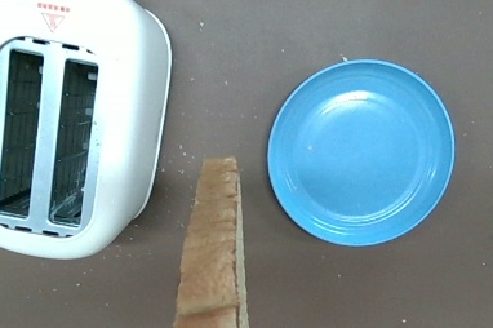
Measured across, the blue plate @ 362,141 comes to 19.7 cm.
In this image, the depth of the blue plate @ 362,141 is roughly 54.1 cm.
